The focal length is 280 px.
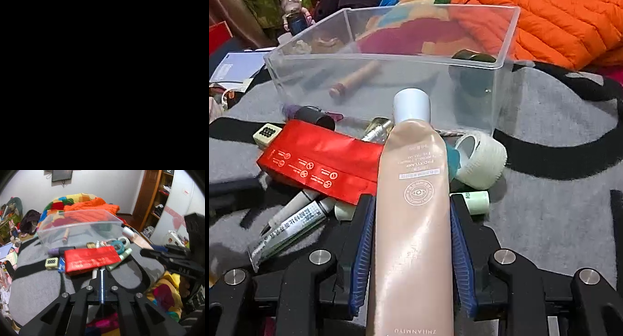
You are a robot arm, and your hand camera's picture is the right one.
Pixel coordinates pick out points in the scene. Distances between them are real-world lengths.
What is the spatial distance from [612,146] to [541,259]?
0.130 m

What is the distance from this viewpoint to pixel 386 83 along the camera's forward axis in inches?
9.33

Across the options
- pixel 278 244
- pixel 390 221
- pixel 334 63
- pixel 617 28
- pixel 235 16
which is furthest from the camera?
pixel 235 16

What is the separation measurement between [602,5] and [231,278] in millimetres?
635

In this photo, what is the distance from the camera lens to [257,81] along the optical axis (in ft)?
1.333

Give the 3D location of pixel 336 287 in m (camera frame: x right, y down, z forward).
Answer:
(-0.022, 0.034, 0.073)

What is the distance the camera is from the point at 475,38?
0.322 metres

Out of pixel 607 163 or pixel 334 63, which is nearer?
pixel 607 163

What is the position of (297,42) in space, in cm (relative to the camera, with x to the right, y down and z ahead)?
(-14.8, -15.3, 30.8)

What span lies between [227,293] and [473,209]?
0.154m

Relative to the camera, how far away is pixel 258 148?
27.9 centimetres

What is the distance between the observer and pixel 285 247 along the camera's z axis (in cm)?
19.1

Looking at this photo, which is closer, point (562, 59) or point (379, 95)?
point (379, 95)

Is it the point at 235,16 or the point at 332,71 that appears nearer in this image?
the point at 332,71

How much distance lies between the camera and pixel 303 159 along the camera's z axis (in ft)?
0.700

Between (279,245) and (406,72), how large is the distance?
0.165 meters

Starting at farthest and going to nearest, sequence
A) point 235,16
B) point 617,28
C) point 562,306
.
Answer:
1. point 235,16
2. point 617,28
3. point 562,306

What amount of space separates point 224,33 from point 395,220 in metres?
1.301

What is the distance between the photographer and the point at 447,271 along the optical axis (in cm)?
9.8

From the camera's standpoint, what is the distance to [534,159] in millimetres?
222

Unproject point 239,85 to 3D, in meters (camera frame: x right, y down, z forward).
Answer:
(-0.590, -0.262, 0.788)

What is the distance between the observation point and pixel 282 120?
31.3 cm

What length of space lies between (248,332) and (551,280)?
86 mm
